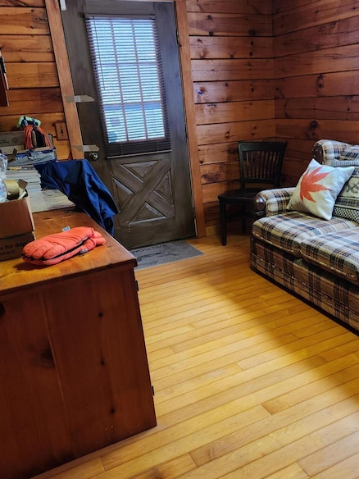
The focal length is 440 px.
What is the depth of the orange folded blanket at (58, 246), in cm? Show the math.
Opposite edges: (23, 259), (100, 233)
True size ≈ 31.6 cm
Apparent size = √((100 - 23)² + (259 - 233)²) = 81 px
Depth = focal length · true size / apparent size = 440 · 31.6 / 81 = 171.7 cm
